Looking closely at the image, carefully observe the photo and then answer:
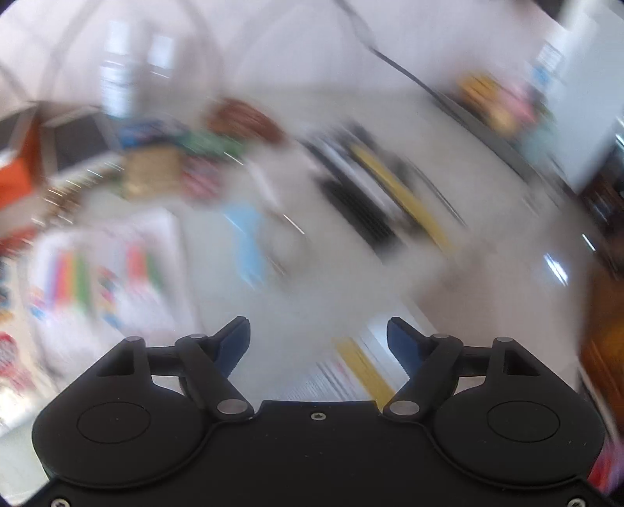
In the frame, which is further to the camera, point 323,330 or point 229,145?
point 229,145

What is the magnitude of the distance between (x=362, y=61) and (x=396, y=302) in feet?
1.52

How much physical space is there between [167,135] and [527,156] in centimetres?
74.7

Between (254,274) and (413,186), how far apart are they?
0.773ft

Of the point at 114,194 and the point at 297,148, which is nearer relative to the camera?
the point at 114,194

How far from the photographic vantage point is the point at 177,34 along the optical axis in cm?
25.6

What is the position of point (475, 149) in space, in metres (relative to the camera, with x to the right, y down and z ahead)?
(0.345, -0.223, 0.543)

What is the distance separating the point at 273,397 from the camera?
166mm

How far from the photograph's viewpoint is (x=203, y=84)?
1.112ft

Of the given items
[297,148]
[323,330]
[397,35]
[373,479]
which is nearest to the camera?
[373,479]

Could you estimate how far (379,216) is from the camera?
286mm

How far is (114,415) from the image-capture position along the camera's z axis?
47 millimetres

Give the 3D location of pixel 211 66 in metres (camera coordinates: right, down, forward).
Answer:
(-0.147, -0.257, 0.325)

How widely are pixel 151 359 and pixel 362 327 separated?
164 mm

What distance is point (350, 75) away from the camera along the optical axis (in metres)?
0.48

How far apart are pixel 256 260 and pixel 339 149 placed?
192 mm

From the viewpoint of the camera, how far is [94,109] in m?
0.26

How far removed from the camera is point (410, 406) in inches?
2.36

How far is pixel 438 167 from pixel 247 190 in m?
0.30

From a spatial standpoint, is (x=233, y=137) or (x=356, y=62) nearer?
(x=233, y=137)

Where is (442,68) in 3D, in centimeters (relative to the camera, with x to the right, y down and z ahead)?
(31.3, -46.0, 57.4)

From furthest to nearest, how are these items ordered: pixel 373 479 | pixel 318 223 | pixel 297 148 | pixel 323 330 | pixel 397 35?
pixel 397 35
pixel 297 148
pixel 318 223
pixel 323 330
pixel 373 479

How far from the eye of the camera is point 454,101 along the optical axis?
63.4cm
